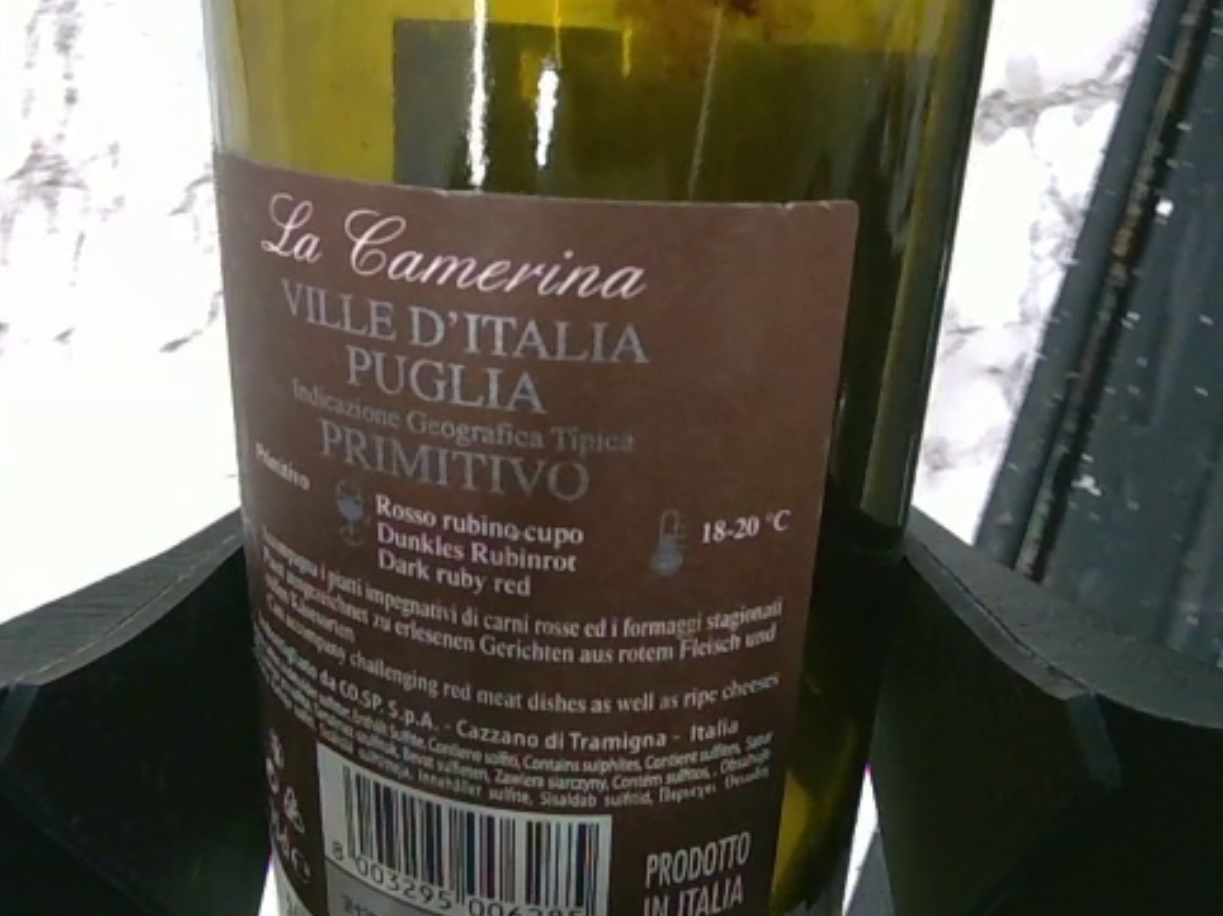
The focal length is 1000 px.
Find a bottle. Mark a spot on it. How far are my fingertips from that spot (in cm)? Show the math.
Where the fingertips would meet: pixel (582, 501), depth ≈ 14.9 cm
Bottle: pixel (600, 44), depth ≈ 6.8 cm
Forward = object depth - fingertip depth = 6.8 - 14.9 = -8.1 cm
Right of the fingertips ≈ 0.5 cm
Down from the fingertips ≈ -4.1 cm
Straight-line distance = √(forward² + right² + down²) = √((-8.1)² + 0.5² + (-4.1)²) = 9.1 cm
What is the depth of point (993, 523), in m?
0.303
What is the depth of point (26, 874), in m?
0.071
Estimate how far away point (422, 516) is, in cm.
7.6
